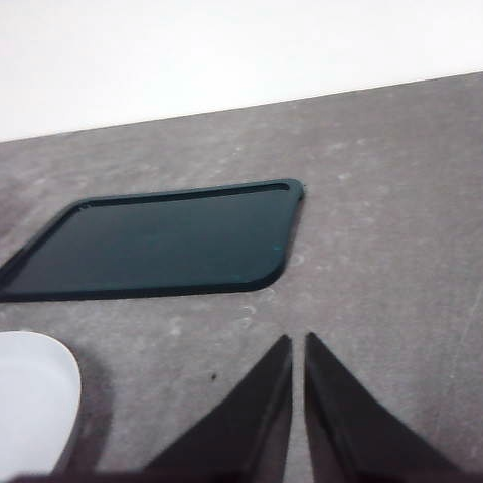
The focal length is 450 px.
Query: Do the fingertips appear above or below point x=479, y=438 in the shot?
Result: above
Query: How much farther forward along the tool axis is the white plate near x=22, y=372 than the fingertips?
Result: 14.5 cm
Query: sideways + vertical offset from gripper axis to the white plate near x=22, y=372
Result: 18.1 cm left, 11.8 cm down
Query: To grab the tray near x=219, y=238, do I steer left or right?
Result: left
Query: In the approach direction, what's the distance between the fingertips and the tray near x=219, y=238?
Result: 26.6 cm
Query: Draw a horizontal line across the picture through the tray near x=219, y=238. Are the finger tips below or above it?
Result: below
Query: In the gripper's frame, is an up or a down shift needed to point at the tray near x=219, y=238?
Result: down
